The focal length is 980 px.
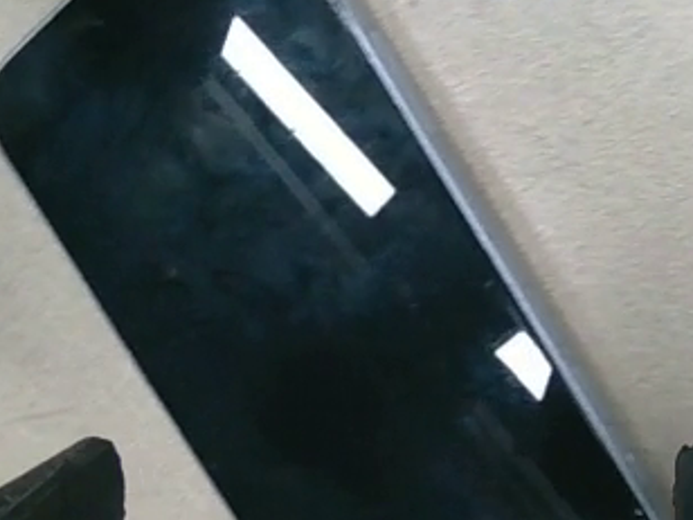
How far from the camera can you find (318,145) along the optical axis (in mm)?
158

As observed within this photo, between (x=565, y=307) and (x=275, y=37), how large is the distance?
6.2 cm

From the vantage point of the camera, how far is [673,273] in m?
0.145

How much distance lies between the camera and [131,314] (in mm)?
180

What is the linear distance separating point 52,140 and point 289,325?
5.3 cm

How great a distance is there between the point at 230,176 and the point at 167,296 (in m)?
0.026

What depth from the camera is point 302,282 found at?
16.5 centimetres

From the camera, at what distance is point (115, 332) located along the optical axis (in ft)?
0.599

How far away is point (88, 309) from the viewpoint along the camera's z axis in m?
0.192

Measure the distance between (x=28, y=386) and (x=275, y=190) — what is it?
0.077m

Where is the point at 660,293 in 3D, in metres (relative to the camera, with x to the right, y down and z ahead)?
(0.048, 0.005, 0.147)

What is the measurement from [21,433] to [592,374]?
0.122 m

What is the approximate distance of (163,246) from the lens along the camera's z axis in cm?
17.4

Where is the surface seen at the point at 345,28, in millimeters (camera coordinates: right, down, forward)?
(0, -34, 151)

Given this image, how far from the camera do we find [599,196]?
14.7 cm

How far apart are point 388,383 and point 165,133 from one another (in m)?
0.056

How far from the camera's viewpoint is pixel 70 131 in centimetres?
17.6

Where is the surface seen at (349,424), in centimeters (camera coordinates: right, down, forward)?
(0.1, 2.9, 16.8)
